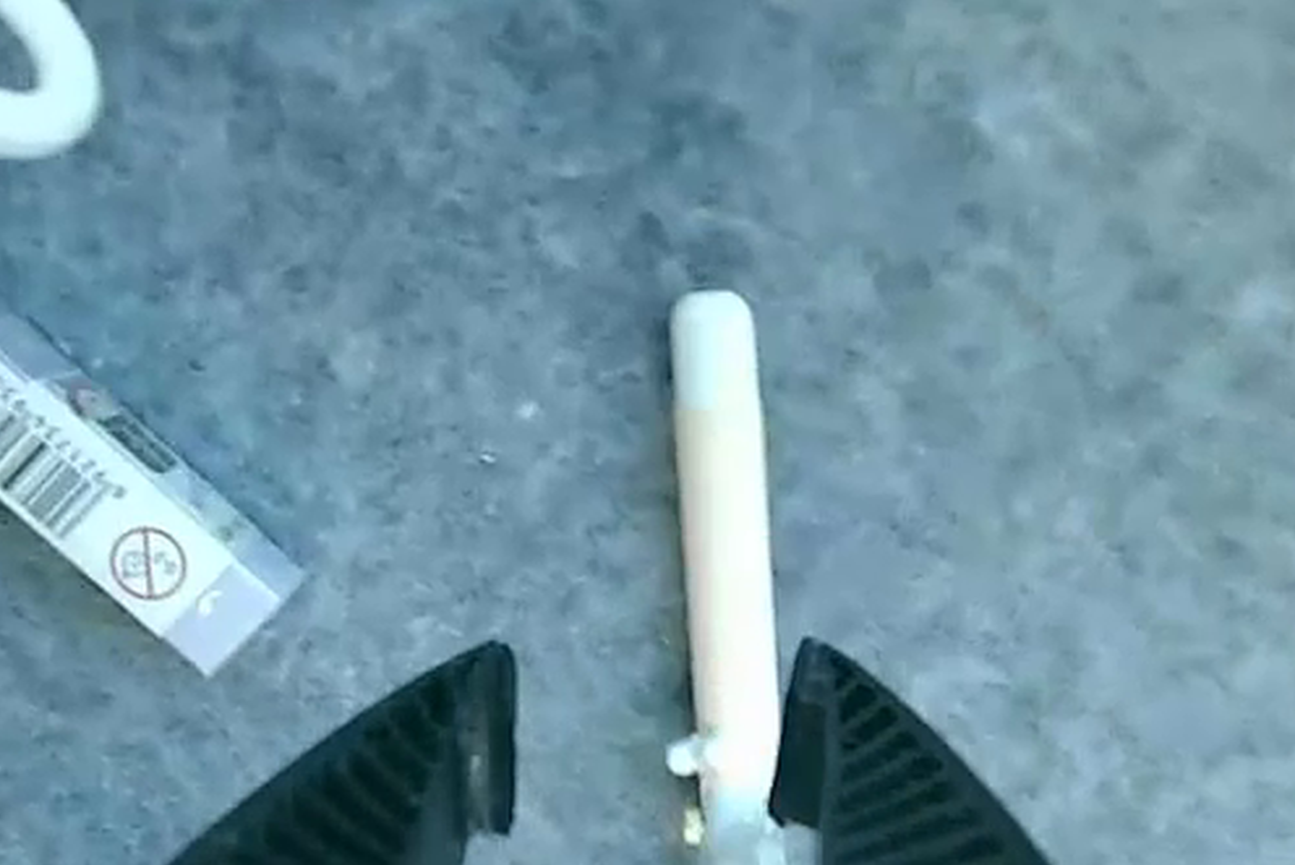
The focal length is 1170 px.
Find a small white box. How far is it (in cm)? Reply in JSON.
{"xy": [79, 482], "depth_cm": 14.9}
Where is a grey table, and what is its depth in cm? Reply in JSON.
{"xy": [1043, 218], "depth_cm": 16.6}
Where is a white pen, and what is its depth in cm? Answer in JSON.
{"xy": [721, 510], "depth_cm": 16.6}
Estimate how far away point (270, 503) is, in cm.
16.9
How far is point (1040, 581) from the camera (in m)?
0.175
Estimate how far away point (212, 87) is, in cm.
15.8
